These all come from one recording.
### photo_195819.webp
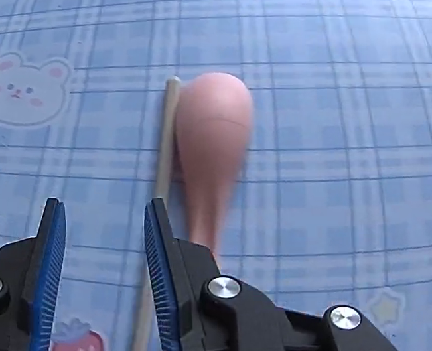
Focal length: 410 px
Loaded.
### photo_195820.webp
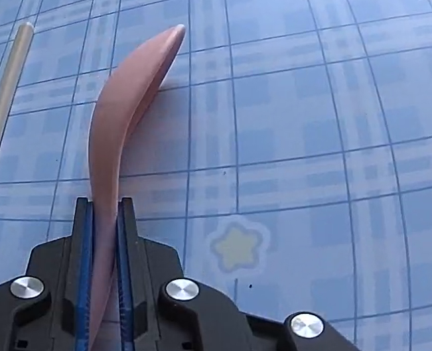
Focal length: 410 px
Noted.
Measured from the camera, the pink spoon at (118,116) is 4.5 inches away.
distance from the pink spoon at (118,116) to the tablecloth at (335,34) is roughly 3.4 inches
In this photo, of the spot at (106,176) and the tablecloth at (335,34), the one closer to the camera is the spot at (106,176).
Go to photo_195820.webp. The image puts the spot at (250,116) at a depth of 5.4 inches.
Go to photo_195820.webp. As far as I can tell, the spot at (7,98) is 6.7 inches from the camera.
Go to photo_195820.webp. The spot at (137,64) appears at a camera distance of 4.8 inches.
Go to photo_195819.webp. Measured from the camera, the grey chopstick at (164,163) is 7.4 inches away.
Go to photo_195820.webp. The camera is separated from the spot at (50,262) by 3.5 inches.
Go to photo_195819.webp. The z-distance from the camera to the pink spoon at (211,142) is 7.1 inches.
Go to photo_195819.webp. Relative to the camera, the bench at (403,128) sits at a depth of 7.8 inches.
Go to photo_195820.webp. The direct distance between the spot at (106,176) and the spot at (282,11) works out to 3.8 inches.
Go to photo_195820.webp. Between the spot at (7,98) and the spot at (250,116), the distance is 4.5 inches.
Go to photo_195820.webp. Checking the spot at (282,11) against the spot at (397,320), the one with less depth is the spot at (397,320).
